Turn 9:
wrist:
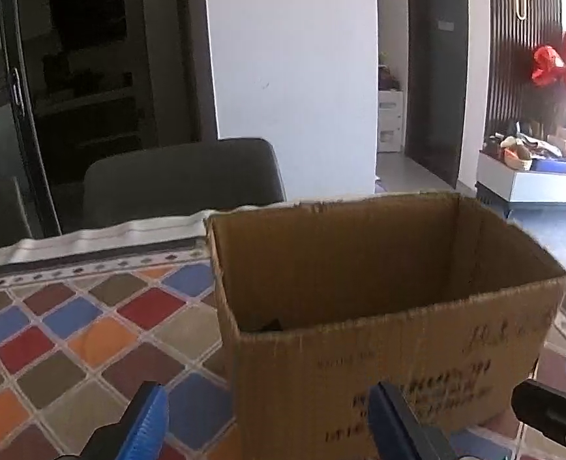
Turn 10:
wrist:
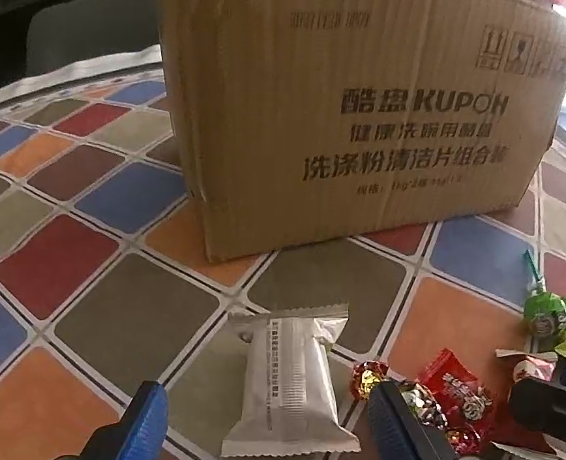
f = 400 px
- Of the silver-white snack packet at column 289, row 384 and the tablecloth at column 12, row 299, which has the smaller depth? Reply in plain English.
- Between the tablecloth at column 12, row 299 and the silver-white snack packet at column 289, row 384, the nearer to the camera turns out to be the silver-white snack packet.
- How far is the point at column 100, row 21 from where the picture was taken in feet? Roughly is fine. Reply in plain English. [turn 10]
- In camera coordinates, the point at column 100, row 21 has a depth of 2 ft.
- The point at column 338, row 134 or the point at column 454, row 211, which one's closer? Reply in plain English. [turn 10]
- The nearer to the camera, of the point at column 454, row 211 and the point at column 338, row 134, is the point at column 338, row 134.
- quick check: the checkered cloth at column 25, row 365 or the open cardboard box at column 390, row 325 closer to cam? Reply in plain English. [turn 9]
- Comparing the checkered cloth at column 25, row 365 and the open cardboard box at column 390, row 325, the smaller distance from the camera belongs to the open cardboard box.
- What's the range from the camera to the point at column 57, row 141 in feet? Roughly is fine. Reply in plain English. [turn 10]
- The camera is separated from the point at column 57, row 141 by 1 ft.
